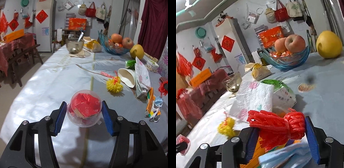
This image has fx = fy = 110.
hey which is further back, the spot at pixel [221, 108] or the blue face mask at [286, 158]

The spot at pixel [221, 108]

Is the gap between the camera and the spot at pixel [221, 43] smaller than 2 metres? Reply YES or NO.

NO

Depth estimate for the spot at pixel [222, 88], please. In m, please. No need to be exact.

1.89 metres

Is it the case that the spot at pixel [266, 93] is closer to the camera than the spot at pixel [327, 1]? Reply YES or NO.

YES

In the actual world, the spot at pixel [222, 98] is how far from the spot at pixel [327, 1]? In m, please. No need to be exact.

2.31 metres

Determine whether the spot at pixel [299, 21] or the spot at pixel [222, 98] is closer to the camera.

The spot at pixel [222, 98]

